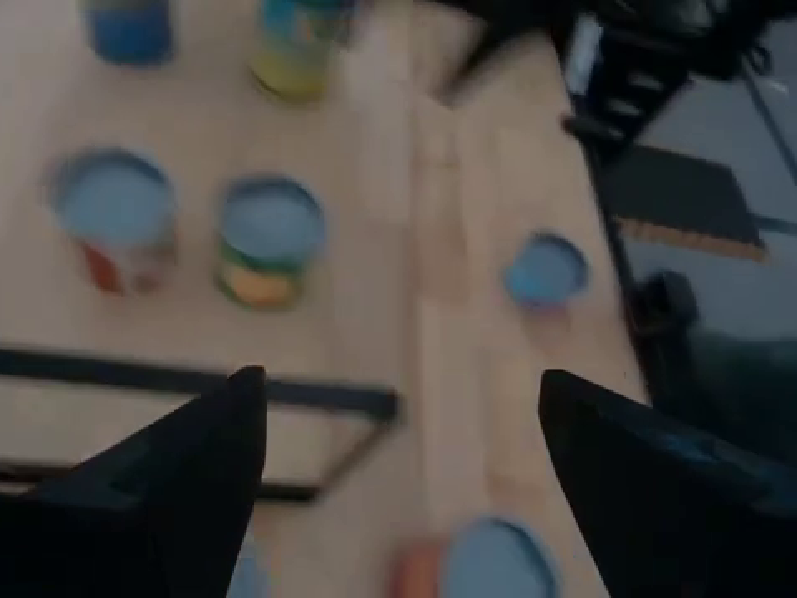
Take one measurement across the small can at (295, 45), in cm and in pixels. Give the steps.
Real size ≈ 5.7 cm
Edge pixels: (259, 38), (332, 53)
Size in pixels = √((332 − 259)² + (53 − 38)²) = 75 px
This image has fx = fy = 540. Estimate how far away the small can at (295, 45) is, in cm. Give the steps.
Distance from the camera = focal length × real size / size in pixels = 540 × 5.7 / 75 = 41.0 cm
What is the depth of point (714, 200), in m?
2.19
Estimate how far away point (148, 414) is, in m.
0.30
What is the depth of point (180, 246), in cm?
36.7
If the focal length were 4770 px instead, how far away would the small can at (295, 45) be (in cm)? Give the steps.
Distance from the camera = focal length × real size / size in pixels = 4770 × 5.7 / 75 = 362.5 cm
